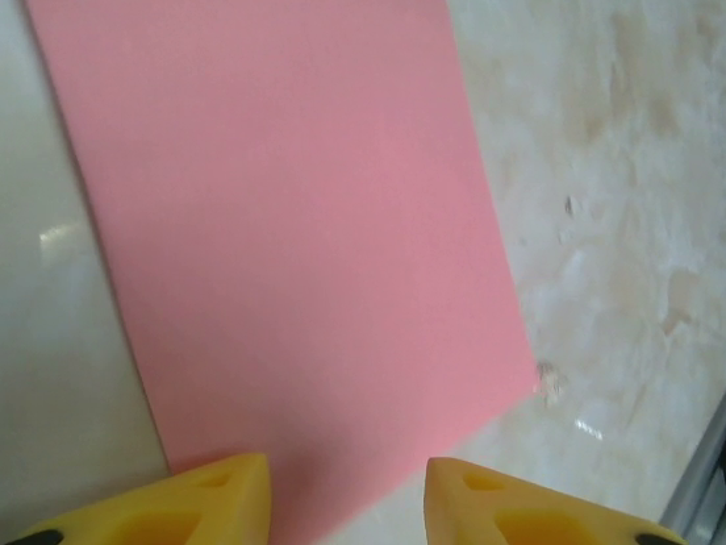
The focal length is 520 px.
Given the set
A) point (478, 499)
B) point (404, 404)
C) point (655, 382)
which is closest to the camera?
point (478, 499)

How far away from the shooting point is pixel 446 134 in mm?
132

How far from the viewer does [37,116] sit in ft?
0.243

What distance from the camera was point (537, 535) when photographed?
2.81 inches

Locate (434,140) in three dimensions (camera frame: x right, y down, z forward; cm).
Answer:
(1.8, -3.2, 12.9)

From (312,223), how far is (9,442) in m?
0.063

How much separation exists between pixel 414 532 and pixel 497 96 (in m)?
0.116

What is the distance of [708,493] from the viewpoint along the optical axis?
0.854 feet

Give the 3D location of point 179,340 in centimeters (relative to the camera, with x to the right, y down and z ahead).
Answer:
(-3.1, 1.2, 8.7)

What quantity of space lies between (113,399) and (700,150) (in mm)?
272

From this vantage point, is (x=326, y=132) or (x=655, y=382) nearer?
(x=326, y=132)

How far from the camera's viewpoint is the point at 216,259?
92 millimetres

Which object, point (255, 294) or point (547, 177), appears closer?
point (255, 294)

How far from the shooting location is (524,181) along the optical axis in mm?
154

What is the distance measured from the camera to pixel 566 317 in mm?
169

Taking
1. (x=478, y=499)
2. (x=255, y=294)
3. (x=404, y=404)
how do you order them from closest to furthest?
(x=478, y=499), (x=255, y=294), (x=404, y=404)

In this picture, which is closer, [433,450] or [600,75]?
[433,450]

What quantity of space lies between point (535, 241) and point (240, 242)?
0.321 ft

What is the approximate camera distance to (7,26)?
7.2 centimetres

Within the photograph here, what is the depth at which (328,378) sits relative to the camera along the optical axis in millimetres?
107

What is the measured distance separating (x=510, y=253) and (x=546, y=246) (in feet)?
0.062

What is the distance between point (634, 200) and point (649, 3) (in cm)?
8.1

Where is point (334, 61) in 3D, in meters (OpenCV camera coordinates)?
(-0.006, -0.044, 0.109)
